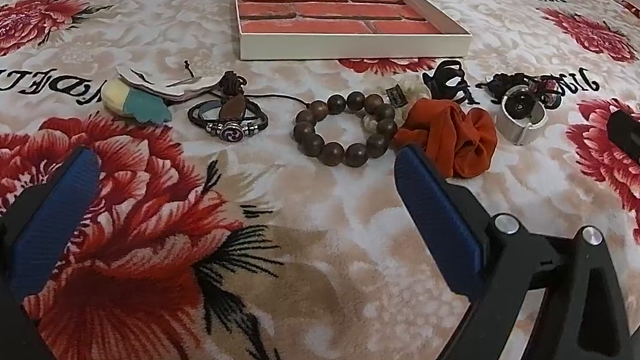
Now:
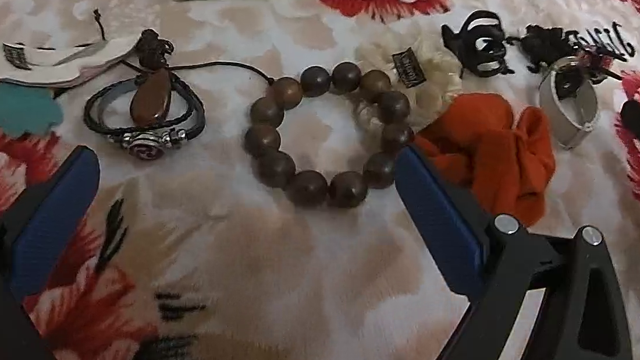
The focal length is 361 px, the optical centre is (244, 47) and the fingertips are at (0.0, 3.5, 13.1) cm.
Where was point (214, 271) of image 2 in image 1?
[277, 193]
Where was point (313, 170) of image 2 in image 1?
[335, 142]
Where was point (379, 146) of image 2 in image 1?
[375, 133]
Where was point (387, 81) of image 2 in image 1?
[381, 101]
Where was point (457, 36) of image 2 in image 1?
[431, 78]
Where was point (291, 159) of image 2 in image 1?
[322, 138]
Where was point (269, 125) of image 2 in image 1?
[308, 123]
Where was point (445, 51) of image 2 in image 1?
[421, 85]
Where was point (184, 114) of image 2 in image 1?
[256, 115]
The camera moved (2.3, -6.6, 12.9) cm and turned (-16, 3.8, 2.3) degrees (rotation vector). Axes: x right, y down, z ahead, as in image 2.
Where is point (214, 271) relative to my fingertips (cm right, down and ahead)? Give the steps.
Same point in image 1: (277, 193)
Lens distortion: too large to triangulate
Estimated depth ≈ 13.7 cm
Right of the camera ≈ -1.4 cm
Down from the camera ≈ 9.9 cm
Offset = (right, down, depth) - fingertips = (-1.4, 9.9, 13.7) - (0.0, 3.5, 13.1) = (-1.4, 6.4, 0.6) cm
Between the fingers? no
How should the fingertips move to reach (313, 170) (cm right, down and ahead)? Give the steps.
Same point in image 1: (335, 142)
Lens distortion: small
Without the rotation = (335, 142) rotated by (16, -3.8, -2.3) degrees = (309, 35)
Parallax in y = 35 - 170 = -135 px
Pixels from centre = 35 - 47 = -12 px
Depth = (focal length · move down - pixels from centre · move ahead) / parallax = (361 · (-6.6) - (-12) · 12.9) / (-135) = (-2382.6 - (-154.8)) / (-135) = -2227.8 / (-135) = 16.5 cm
Right of the camera ≈ 3.3 cm
Down from the camera ≈ 5.9 cm
Offset = (right, down, depth) - fingertips = (3.3, 5.9, 16.5) - (0.0, 3.5, 13.1) = (3.3, 2.4, 3.4) cm
Between the fingers? no
